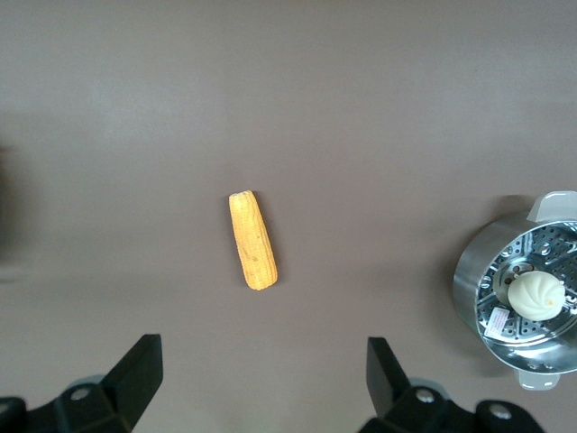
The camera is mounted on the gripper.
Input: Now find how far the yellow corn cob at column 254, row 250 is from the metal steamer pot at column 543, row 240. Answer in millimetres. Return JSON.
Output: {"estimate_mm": 458}
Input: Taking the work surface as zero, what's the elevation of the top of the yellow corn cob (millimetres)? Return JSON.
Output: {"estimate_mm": 50}
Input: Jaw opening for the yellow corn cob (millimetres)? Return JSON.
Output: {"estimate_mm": 49}
